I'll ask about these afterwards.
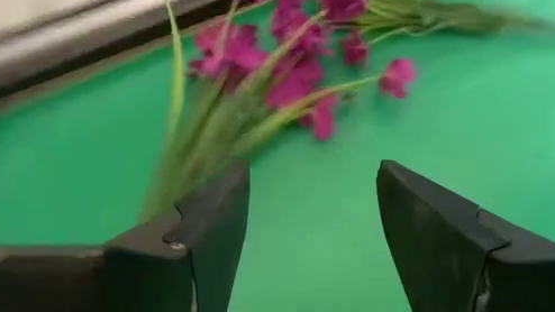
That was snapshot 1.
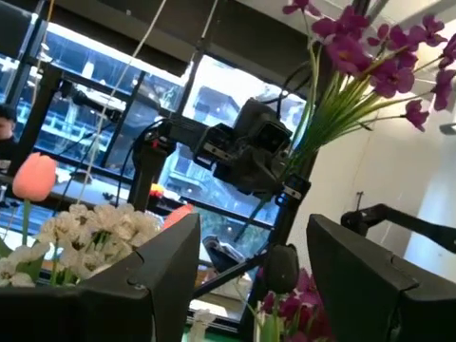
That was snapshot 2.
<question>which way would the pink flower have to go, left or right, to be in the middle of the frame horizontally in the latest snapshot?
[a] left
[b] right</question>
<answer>[b] right</answer>
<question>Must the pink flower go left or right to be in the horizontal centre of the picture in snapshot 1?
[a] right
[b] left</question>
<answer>[b] left</answer>
